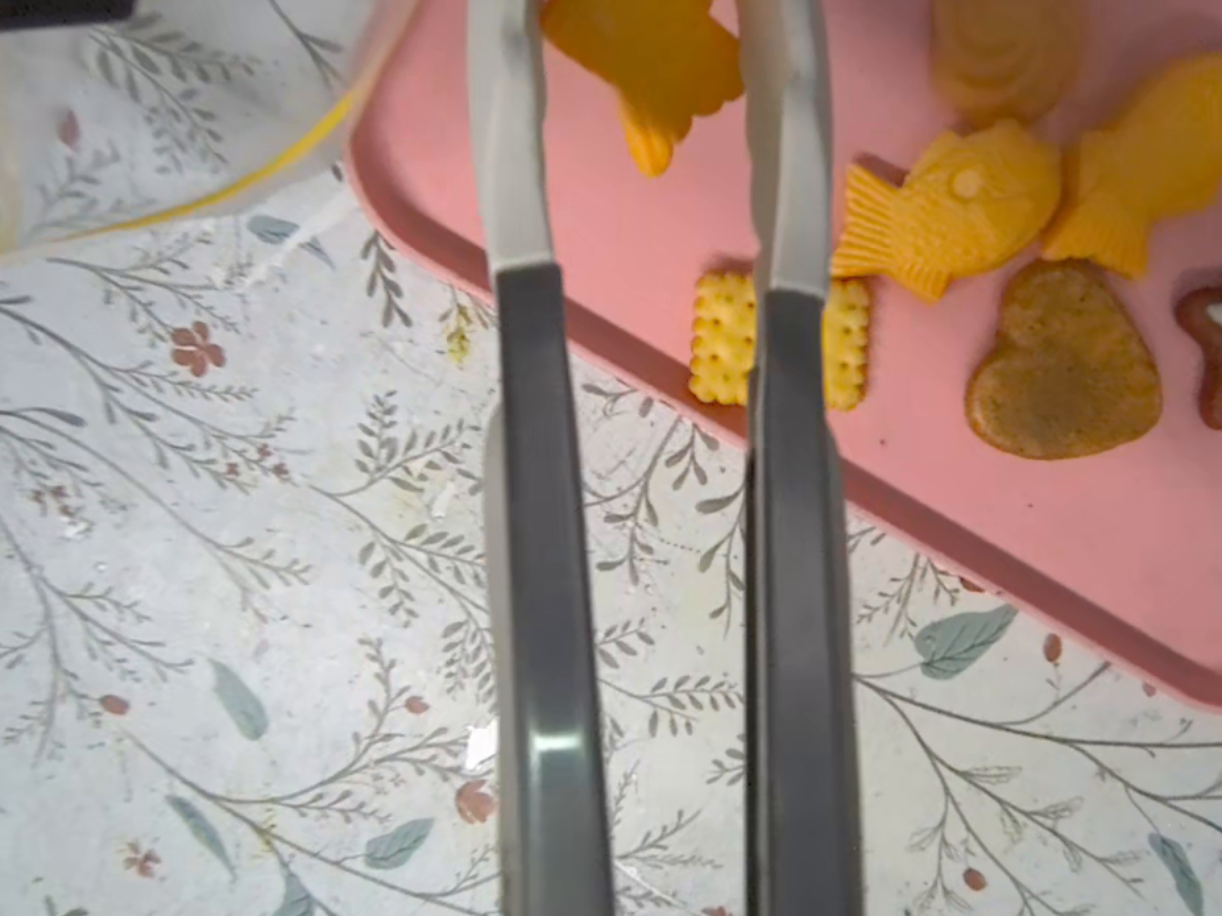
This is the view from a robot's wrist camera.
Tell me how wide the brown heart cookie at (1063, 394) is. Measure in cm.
Something like 4.5 cm.
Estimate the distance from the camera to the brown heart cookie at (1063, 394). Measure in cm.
The depth is 23.7 cm.
